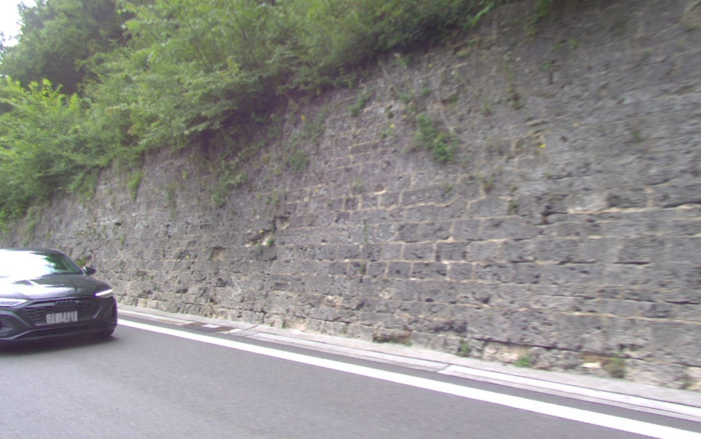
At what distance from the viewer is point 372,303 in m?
7.50

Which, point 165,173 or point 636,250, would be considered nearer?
point 636,250

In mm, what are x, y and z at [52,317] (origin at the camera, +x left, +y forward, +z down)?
(5517, 9185, 1776)

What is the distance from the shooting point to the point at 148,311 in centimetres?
1235

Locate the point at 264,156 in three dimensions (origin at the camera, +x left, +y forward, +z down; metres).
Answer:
(1.87, 10.87, -1.34)

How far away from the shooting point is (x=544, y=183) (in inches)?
244

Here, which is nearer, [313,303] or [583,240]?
[583,240]

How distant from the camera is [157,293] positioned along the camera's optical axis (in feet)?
40.6

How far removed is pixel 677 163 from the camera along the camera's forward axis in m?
5.17

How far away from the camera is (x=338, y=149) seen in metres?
9.18

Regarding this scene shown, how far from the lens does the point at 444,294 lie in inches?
262

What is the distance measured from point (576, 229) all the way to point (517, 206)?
2.72 feet

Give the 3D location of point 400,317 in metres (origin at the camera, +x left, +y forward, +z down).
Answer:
(-0.74, 7.11, 1.41)

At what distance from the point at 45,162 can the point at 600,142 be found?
67.4 feet

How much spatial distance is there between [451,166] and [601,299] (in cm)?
286

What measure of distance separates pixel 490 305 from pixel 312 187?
14.3 feet

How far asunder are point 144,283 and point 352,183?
7.39 metres

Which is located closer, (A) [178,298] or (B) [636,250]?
(B) [636,250]

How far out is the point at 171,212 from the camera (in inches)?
512

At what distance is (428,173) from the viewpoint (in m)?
7.52

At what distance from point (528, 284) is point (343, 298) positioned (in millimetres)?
3186

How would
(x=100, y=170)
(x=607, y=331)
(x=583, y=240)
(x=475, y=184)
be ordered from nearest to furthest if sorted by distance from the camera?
(x=607, y=331) < (x=583, y=240) < (x=475, y=184) < (x=100, y=170)

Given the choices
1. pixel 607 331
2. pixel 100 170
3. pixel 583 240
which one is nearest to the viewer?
pixel 607 331
